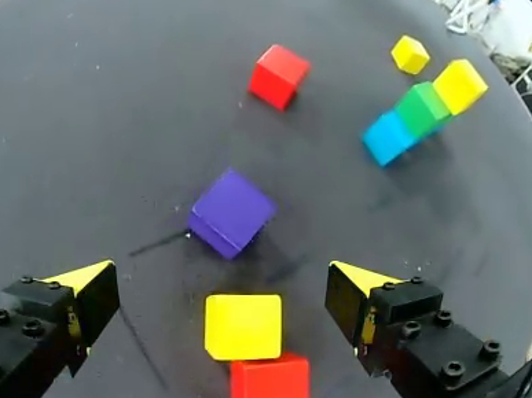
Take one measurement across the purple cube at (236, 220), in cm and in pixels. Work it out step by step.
True size ≈ 3.0 cm
Edges: (205, 192), (254, 236)
Size in pixels = √((254 - 205)² + (236 - 192)²) = 66 px
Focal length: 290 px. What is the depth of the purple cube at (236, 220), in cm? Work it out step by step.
Distance from the camera = focal length × true size / size in pixels = 290 × 3.0 / 66 = 13.2 cm
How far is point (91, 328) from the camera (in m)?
0.076
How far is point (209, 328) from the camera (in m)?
0.116
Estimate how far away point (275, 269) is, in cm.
15.2
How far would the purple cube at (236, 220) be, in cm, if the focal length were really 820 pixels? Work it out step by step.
Distance from the camera = focal length × true size / size in pixels = 820 × 3.0 / 66 = 37.3 cm
